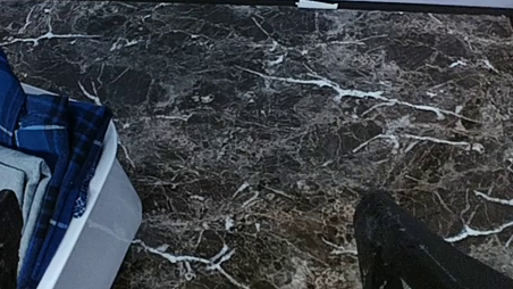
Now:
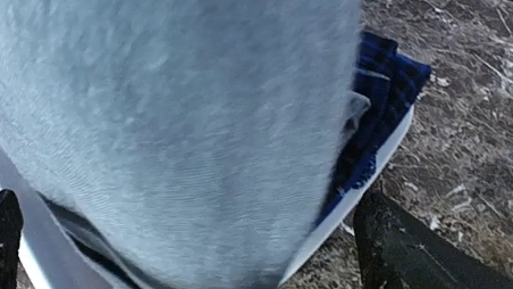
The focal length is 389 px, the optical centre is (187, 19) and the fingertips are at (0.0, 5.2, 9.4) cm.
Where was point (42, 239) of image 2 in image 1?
out of view
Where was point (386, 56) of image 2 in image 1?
[57, 110]
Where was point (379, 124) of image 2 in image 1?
[67, 165]
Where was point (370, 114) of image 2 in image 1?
[54, 160]
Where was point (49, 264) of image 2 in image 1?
out of view
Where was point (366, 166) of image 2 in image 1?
[74, 199]
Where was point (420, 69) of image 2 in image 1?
[96, 111]
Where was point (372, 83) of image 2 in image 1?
[53, 134]
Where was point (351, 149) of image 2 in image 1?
[50, 190]
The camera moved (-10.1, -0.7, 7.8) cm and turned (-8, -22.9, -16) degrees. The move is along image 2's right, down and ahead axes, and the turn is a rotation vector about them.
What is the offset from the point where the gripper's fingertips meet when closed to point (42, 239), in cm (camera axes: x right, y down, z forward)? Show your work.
Same point in image 1: out of view, so can't triangulate
Depth by eye ~ 24.3 cm
Right of the camera ~ -10.7 cm
Down from the camera ~ 16.3 cm
Offset = (right, down, depth) - fingertips = (-10.7, 16.3, 24.3) - (0.0, 5.2, 9.4) = (-10.7, 11.1, 14.9) cm
If I closed now, would that point be between the fingertips? no
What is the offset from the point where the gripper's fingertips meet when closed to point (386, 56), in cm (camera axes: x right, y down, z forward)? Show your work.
Same point in image 1: (57, 110)
Lens distortion: too large to triangulate
Depth by eye ~ 19.5 cm
Right of the camera ~ 11.0 cm
Down from the camera ~ 2.1 cm
Offset = (right, down, depth) - fingertips = (11.0, 2.1, 19.5) - (0.0, 5.2, 9.4) = (11.0, -3.1, 10.1) cm
If I closed now, would that point be between the fingertips? no
